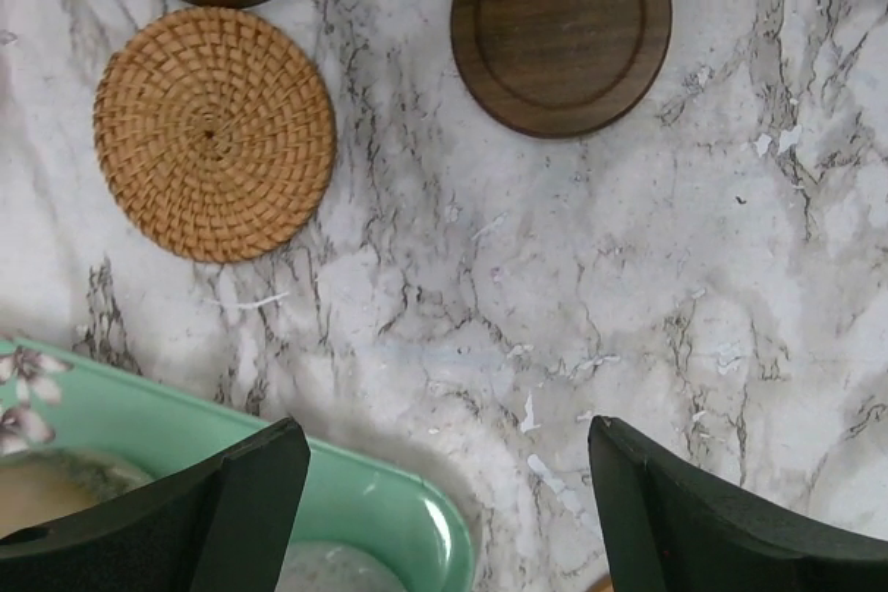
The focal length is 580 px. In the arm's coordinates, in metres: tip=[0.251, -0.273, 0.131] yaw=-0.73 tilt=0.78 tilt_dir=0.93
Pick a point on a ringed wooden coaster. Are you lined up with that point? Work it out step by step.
Ringed wooden coaster: pixel (554, 66)
Where the gripper would land if lowered straight down: (478, 374)
Offset right in the picture ≈ 0.033 m
Offset up in the picture ≈ 0.130 m
Picture right, in the arm's axes = (cos(yaw), sin(yaw)) = (cos(-0.73), sin(-0.73)) = (0.745, -0.667)
Picture up, in the arm's axes = (-sin(yaw), cos(yaw)) = (0.667, 0.745)
Move = offset right × picture right + offset up × picture up = 0.033 × (0.745, -0.667) + 0.130 × (0.667, 0.745) = (0.111, 0.075) m
New position = tip + move = (0.251, -0.273) + (0.111, 0.075) = (0.362, -0.198) m
Distance to move = √(0.111² + 0.075²) = 0.134 m
Lined up (within 0.02 m)? 0.134 ≥ 0.02, so no
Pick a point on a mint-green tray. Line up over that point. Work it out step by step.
Mint-green tray: pixel (359, 501)
Where the gripper would land if lowered straight down: (478, 374)
Offset right in the picture ≈ -0.057 m
Offset up in the picture ≈ -0.061 m
Picture right, in the arm's axes = (cos(yaw), sin(yaw)) = (cos(-0.73), sin(-0.73)) = (0.745, -0.667)
Picture up, in the arm's axes = (-sin(yaw), cos(yaw)) = (0.667, 0.745)
Move = offset right × picture right + offset up × picture up = -0.057 × (0.745, -0.667) + (-0.061) × (0.667, 0.745) = (-0.083, -0.007) m
New position = tip + move = (0.251, -0.273) + (-0.083, -0.007) = (0.168, -0.280) m
Distance to move = √((-0.083)² + (-0.007)²) = 0.083 m
Lined up before moving (within 0.02 m)? 0.083 ≥ 0.02, so no
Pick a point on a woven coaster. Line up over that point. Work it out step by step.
Woven coaster: pixel (216, 128)
Where the gripper would land if lowered straight down: (478, 374)
Offset right in the picture ≈ -0.113 m
Offset up in the picture ≈ 0.108 m
Picture right, in the arm's axes = (cos(yaw), sin(yaw)) = (cos(-0.73), sin(-0.73)) = (0.745, -0.667)
Picture up, in the arm's axes = (-sin(yaw), cos(yaw)) = (0.667, 0.745)
Move = offset right × picture right + offset up × picture up = -0.113 × (0.745, -0.667) + 0.108 × (0.667, 0.745) = (-0.012, 0.156) m
New position = tip + move = (0.251, -0.273) + (-0.012, 0.156) = (0.239, -0.117) m
Distance to move = √((-0.012)² + 0.156²) = 0.156 m
Lined up before moving (within 0.02 m)? 0.156 ≥ 0.02, so no
